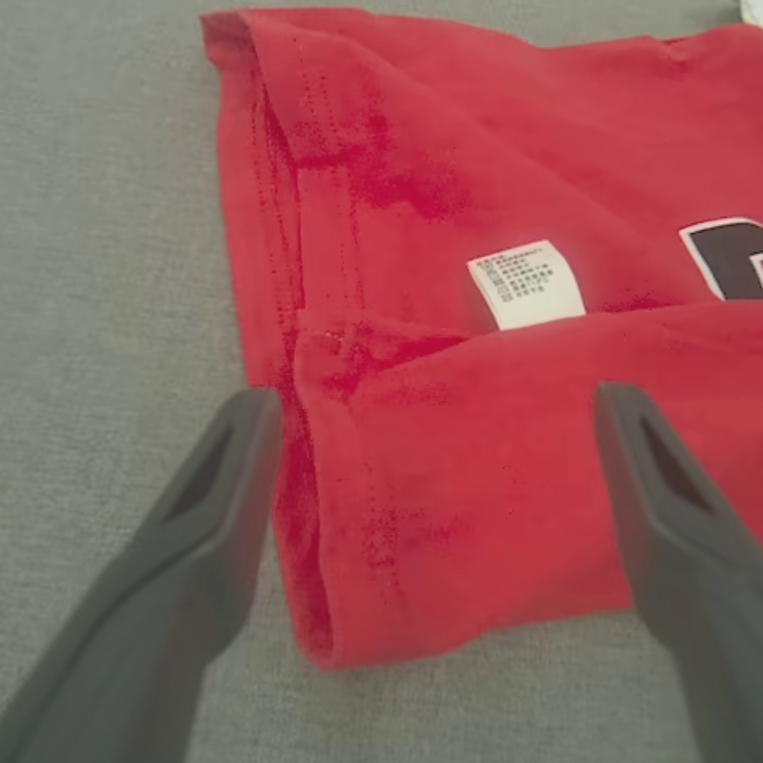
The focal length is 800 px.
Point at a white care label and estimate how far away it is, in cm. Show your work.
Pixel: (526, 280)
Opposite edges: (485, 298), (572, 274)
Apparent size = sqrt((572 - 485)**2 + (298 - 274)**2) = 90 px
Physical size ~ 2.7 cm
Distance from the camera = focal length * physical size / apparent size = 800 * 2.7 / 90 = 24.0 cm
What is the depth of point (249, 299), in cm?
22.5
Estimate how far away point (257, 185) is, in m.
0.252
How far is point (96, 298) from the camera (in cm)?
21.8
